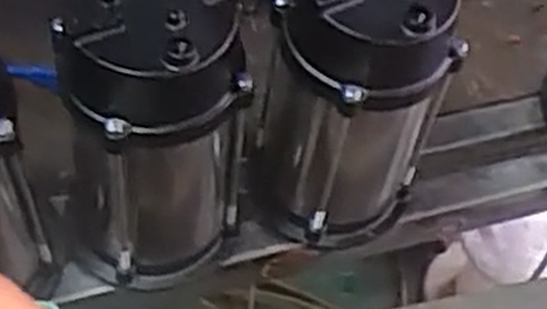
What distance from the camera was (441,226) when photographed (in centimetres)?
86.8

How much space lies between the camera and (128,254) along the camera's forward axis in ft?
2.47

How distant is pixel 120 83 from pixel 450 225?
0.39 m

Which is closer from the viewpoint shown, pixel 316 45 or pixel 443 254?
pixel 316 45

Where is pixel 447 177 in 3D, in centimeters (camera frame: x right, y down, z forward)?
(15.8, 2.0, 86.8)

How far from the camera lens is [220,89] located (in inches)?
24.87

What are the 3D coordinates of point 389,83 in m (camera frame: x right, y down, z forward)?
(0.078, -0.047, 0.646)

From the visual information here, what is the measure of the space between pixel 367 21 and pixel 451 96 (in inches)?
12.66

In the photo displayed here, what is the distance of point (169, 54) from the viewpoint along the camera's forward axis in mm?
595

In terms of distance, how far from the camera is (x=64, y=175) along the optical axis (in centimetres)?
82.1

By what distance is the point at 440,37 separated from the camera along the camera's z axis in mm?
642

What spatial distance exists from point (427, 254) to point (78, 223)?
92.7cm

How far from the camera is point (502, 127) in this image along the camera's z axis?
2.969 feet

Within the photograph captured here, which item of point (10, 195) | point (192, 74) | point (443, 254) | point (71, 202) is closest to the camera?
point (192, 74)

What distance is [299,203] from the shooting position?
0.77 metres

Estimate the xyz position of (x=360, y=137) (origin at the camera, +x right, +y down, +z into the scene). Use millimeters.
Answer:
(69, -14, 768)

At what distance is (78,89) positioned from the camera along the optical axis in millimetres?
623

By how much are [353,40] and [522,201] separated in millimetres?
338

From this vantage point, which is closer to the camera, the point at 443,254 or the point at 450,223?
the point at 450,223

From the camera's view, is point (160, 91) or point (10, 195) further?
point (10, 195)

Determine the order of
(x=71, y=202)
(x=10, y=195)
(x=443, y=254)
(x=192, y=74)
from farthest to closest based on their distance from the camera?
(x=443, y=254), (x=71, y=202), (x=10, y=195), (x=192, y=74)

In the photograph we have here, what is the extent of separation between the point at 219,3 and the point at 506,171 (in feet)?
1.20

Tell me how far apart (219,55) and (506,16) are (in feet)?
1.54
